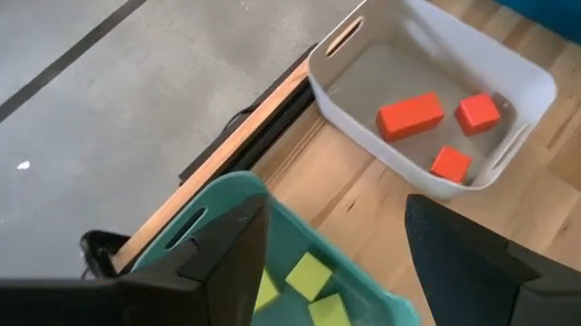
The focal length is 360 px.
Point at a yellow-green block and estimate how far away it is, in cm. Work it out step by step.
Location: (310, 274)
Edges: (298, 291), (320, 263)
Size in the image = √((320 - 298)² + (291 - 263)²) = 36 px
Actual size ≈ 2.9 cm
Distance from the camera = focal length × actual size / size in the image = 360 × 2.9 / 36 = 29.0 cm
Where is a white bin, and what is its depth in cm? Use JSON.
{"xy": [410, 53], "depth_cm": 40.8}
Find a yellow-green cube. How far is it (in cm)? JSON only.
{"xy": [268, 293], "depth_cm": 30.3}
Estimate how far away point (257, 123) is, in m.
0.382
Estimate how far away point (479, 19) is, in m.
0.428
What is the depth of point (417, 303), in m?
0.322
